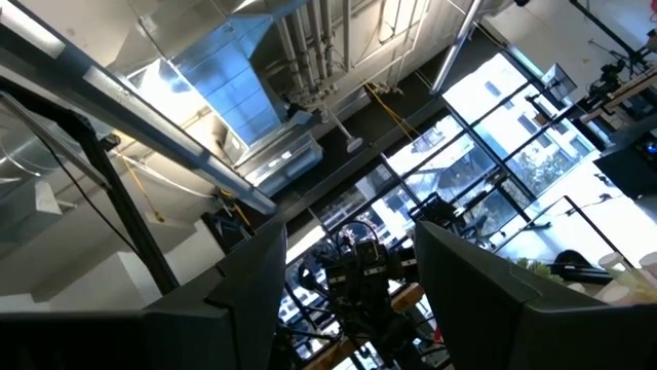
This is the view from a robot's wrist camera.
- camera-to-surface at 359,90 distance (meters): 4.04
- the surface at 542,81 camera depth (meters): 4.01
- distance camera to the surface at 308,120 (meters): 3.74
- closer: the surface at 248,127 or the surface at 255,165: surface at 248,127
